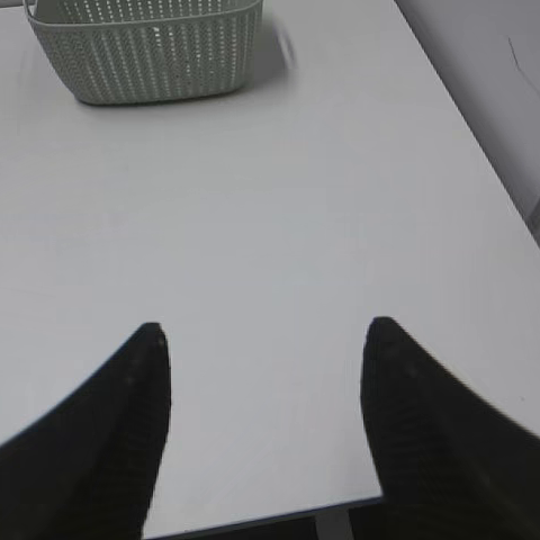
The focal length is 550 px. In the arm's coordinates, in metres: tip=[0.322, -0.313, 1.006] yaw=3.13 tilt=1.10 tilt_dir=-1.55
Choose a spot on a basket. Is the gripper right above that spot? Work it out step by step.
Basket: at (116, 51)
Spot straight below the gripper: below the picture
Gap right in the picture: about -0.132 m
Gap up in the picture: about 0.375 m
Picture right, in the arm's axes = (cos(yaw), sin(yaw)) = (cos(3.13), sin(3.13)) = (-1.000, 0.012)
Picture up, in the arm's axes = (-sin(yaw), cos(yaw)) = (-0.012, -1.000)
Move = gap right * picture right + gap up * picture up = -0.132 * (-1.000, 0.012) + 0.375 * (-0.012, -1.000) = (0.128, -0.377) m
Goal = tip + move = (0.322, -0.313) + (0.128, -0.377) = (0.450, -0.690) m
Length of the move = sqrt(0.128^2 + (-0.377)^2) = 0.398 m
Lined up (within 0.02 m)? 0.398 >= 0.02, so no
